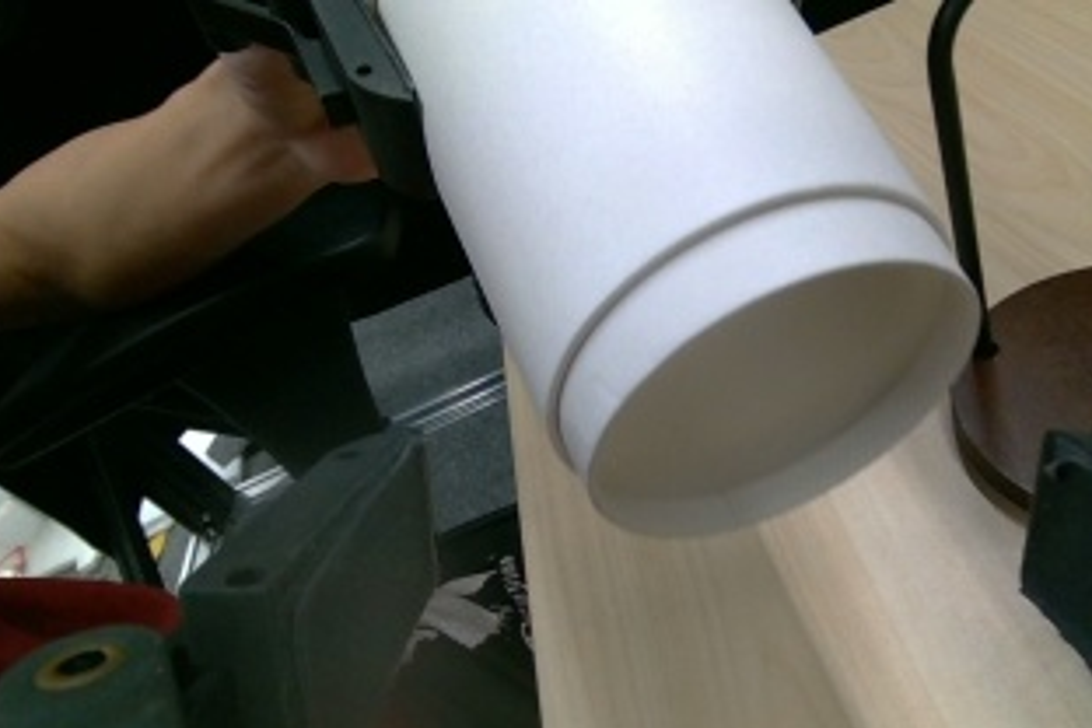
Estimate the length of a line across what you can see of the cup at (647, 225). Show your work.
Actual span ≈ 6.0 cm
Opposite edges: (490, 296), (874, 125)
Apparent span = √((874 - 490)² + (296 - 125)²) = 420 px
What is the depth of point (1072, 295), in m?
0.256
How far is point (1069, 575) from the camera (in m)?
0.090
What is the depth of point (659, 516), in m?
0.121
